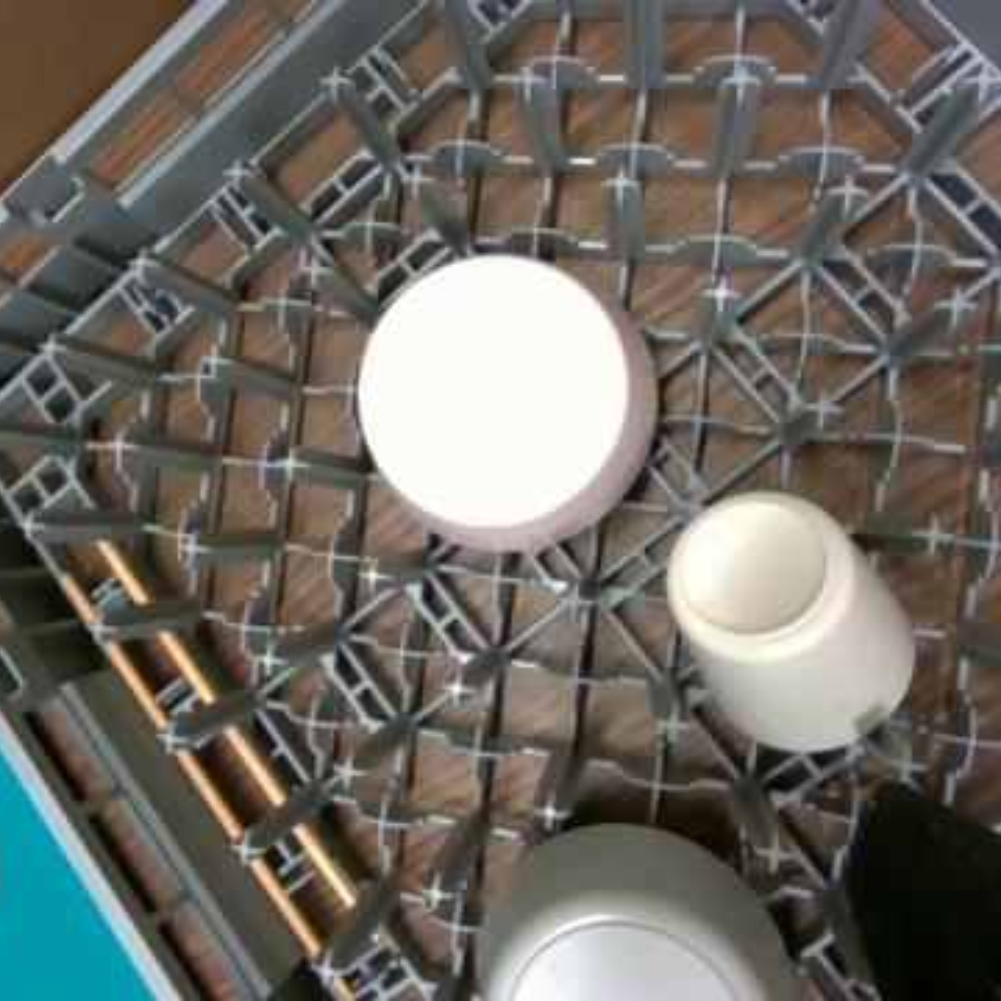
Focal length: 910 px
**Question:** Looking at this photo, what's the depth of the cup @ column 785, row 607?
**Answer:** 27.1 centimeters

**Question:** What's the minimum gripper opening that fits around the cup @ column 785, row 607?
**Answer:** 6.3 centimeters

